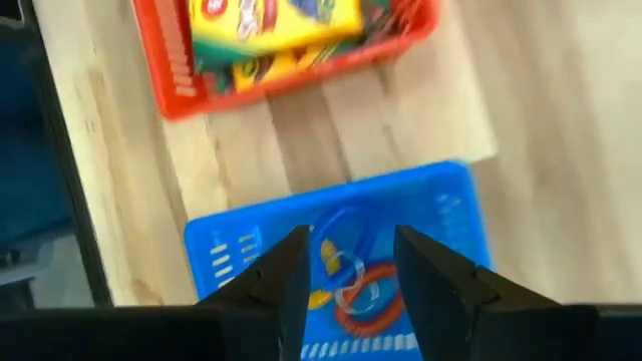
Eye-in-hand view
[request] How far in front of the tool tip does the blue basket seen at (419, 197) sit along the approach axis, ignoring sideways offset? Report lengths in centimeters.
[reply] 9.1
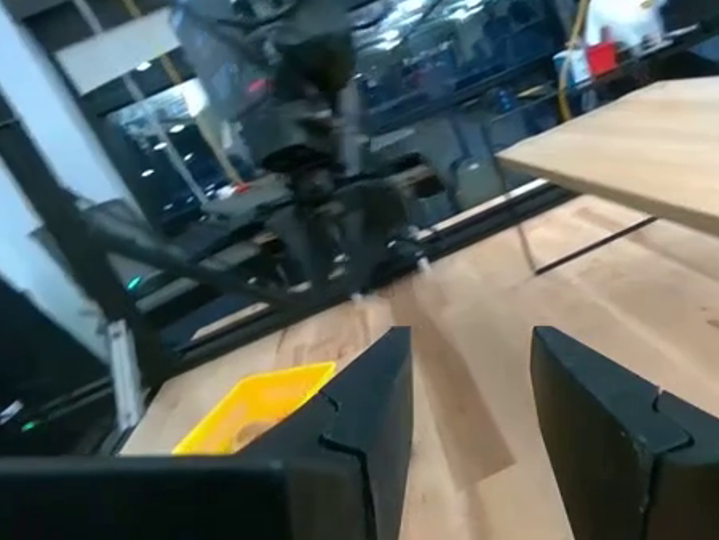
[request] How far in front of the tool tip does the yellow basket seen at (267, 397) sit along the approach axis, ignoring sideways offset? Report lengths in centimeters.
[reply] 31.2
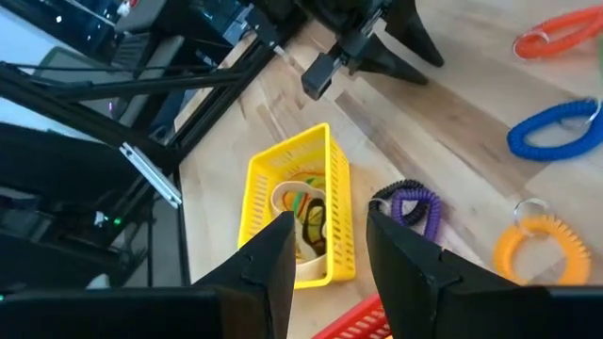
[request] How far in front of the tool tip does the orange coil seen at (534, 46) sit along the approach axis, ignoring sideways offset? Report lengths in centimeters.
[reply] 17.7
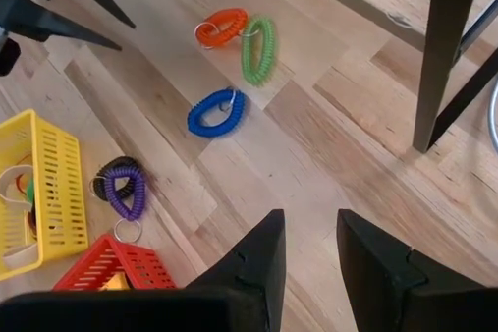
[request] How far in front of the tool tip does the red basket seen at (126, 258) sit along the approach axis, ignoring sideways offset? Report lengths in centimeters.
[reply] 11.0
